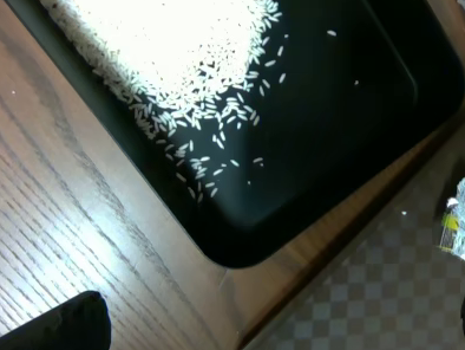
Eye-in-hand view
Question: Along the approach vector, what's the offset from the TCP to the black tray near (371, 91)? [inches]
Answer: around 7.3 inches

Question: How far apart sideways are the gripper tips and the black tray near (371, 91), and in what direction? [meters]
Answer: right 0.059 meters

